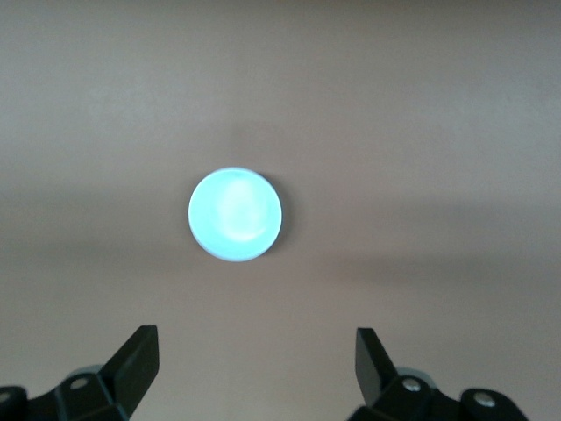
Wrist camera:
the depth at the surface at [37, 371]? -> 54.7 cm
How much distance separates the camera from the blue bowl at [235, 214]? -> 47.5 cm
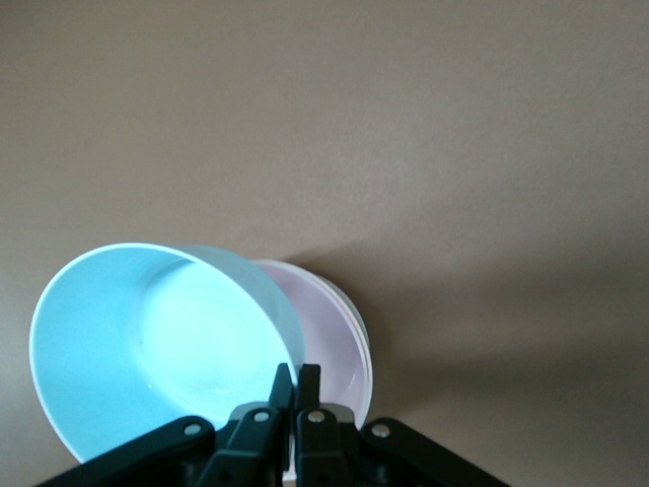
the depth at the white bowl at [363, 341]? -> 22.7 cm
How much distance separates the camera from the blue bowl at [151, 335]? -> 19.3 cm
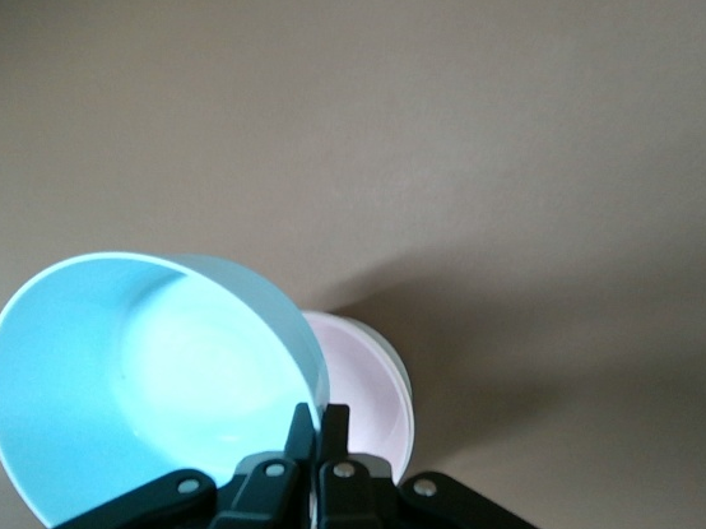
the depth at the surface at [442, 340]? -> 29.5 cm
How much distance separates the camera from the light blue bowl at [138, 379]? -> 19.8 cm
